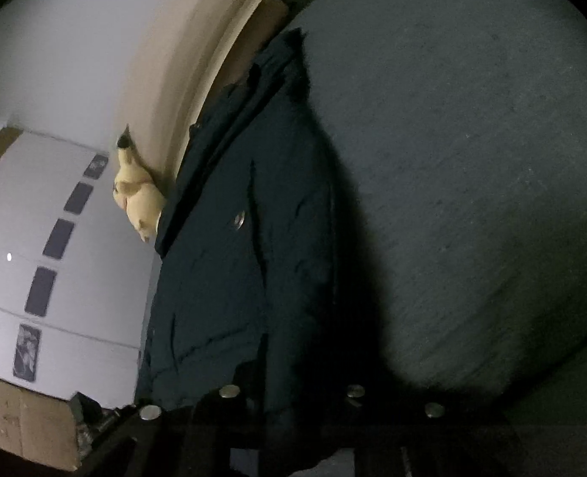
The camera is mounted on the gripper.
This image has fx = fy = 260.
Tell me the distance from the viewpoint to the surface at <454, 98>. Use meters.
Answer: Around 0.105 m.
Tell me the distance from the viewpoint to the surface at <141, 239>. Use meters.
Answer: Around 1.667 m.
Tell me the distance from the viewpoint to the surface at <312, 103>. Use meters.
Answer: Around 0.225 m.
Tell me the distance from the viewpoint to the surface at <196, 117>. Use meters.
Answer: Around 0.746 m.
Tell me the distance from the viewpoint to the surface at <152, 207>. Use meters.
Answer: Around 0.761 m.
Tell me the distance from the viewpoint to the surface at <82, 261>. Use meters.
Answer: Around 1.278 m.
